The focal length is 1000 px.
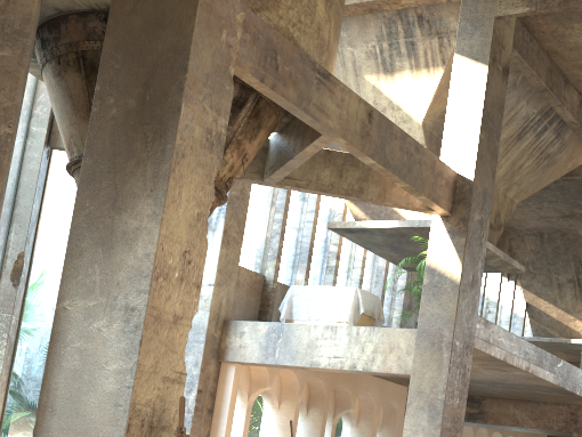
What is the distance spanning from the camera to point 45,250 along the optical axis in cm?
5640

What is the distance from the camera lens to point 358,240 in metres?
19.2

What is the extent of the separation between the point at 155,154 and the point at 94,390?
6.79 ft

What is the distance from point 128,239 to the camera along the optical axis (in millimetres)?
8670

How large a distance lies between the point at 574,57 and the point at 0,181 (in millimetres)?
11669

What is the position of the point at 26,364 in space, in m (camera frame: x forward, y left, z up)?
(53.71, 14.06, -7.81)

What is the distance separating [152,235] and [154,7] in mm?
2137

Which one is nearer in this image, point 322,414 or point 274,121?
point 274,121

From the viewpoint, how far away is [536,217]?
25.2 m

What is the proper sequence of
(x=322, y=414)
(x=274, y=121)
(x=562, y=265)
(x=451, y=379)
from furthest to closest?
(x=562, y=265)
(x=322, y=414)
(x=451, y=379)
(x=274, y=121)

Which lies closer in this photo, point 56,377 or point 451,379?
point 56,377

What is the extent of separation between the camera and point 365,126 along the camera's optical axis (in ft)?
42.3

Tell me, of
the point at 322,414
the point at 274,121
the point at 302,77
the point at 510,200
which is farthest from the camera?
the point at 510,200

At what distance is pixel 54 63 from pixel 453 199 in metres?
6.00

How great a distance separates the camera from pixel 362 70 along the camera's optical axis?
17.8 m

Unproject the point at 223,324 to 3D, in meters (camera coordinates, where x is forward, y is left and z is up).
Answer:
(17.24, 1.17, -1.83)

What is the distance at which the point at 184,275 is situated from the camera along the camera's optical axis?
8704mm

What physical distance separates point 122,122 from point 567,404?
1417 centimetres

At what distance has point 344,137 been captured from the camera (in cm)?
1247

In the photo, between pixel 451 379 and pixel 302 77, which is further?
pixel 451 379

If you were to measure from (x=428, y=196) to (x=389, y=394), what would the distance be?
808 centimetres

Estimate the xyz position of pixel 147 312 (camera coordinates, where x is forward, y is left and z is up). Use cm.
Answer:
(833, 118, -78)

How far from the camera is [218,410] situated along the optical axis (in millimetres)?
16910
